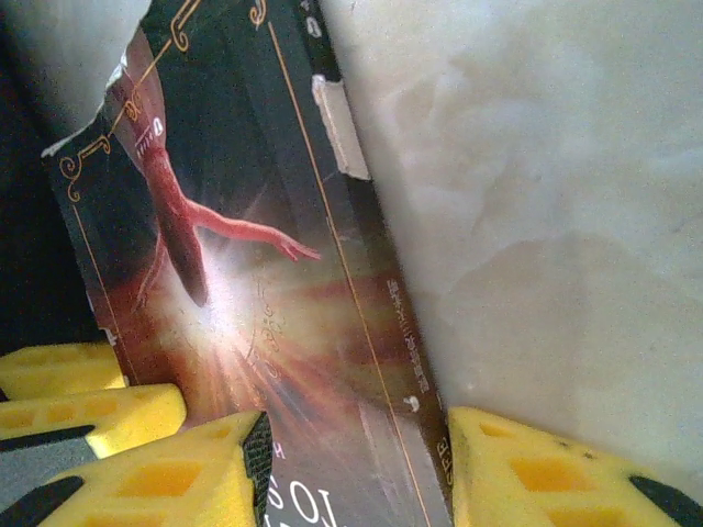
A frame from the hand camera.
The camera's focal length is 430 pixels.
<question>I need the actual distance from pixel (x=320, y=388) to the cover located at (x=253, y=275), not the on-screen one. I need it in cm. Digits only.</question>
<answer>3.4</answer>
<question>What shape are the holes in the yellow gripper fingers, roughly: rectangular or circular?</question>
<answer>rectangular</answer>
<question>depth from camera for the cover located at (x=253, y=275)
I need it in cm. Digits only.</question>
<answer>11.4</answer>
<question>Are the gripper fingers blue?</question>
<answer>no</answer>
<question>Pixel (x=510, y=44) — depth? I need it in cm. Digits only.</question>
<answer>6.7</answer>
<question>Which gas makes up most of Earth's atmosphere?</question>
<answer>nitrogen</answer>
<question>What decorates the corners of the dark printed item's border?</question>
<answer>gold curls</answer>
